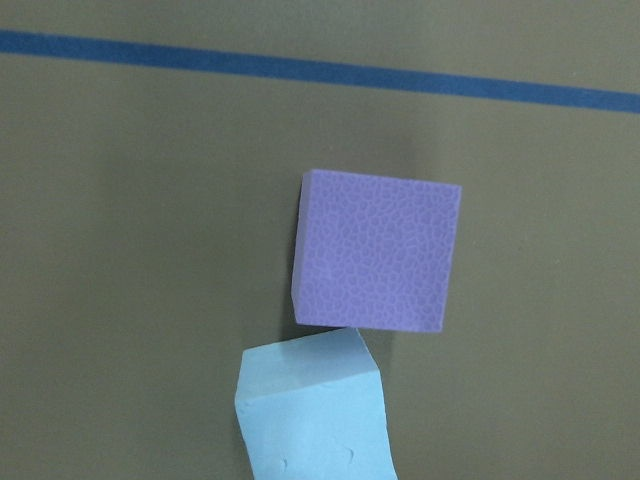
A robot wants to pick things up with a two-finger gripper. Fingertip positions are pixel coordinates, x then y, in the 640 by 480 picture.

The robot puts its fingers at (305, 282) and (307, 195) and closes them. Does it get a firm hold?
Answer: No

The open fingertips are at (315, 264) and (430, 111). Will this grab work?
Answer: No

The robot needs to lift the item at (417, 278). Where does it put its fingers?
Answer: [[268, 224], [452, 271]]

